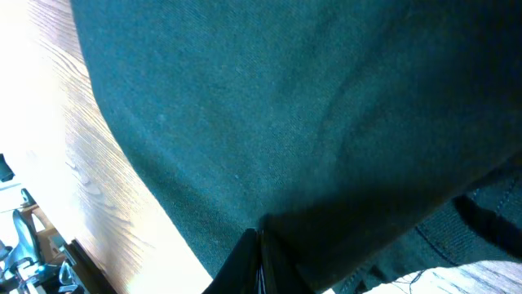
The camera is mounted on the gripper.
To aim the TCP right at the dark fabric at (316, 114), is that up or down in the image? Up
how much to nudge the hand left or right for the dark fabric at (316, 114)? 0.024m to the right
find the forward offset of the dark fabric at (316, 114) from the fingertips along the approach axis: 0.037m
